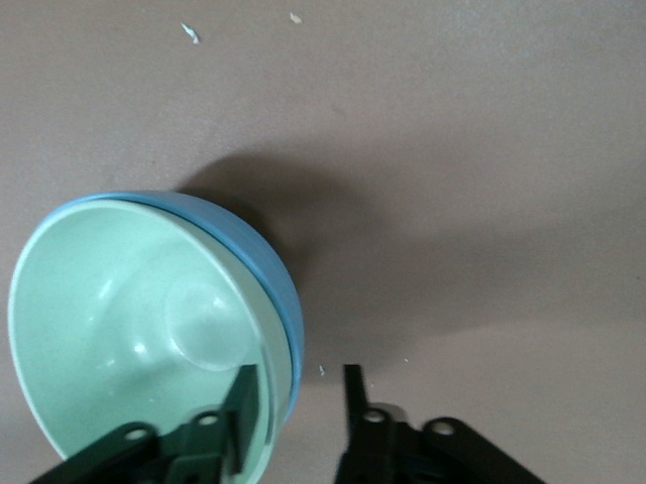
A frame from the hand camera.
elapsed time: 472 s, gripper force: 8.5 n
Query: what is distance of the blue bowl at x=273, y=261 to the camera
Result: 0.162m or so.
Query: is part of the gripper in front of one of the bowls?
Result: yes, the left finger overlaps the green bowl.
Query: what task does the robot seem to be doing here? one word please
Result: stacking
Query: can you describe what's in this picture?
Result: a pale green bowl sits inside a blue one on a plain greyish-brown surface, with a dark shadow stretching off to the right. two black gripper fingers reach in from the bottom, and a few tiny white scraps are scattered around.
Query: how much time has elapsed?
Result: 472 s have elapsed.
